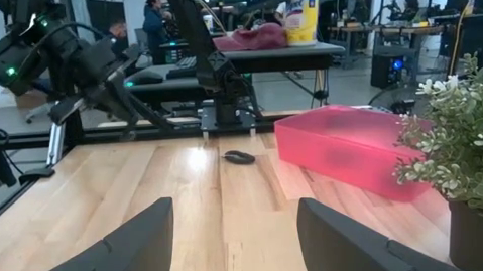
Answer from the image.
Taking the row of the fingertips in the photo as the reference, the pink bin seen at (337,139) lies above it.
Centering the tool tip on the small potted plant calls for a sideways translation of 7.1 in to the right.
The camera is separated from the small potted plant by 9.0 in.
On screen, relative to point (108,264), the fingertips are higher.
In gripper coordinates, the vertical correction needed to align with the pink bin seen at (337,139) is 3.6 in down.
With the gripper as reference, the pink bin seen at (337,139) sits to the right.
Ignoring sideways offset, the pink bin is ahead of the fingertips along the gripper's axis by 14.5 in.
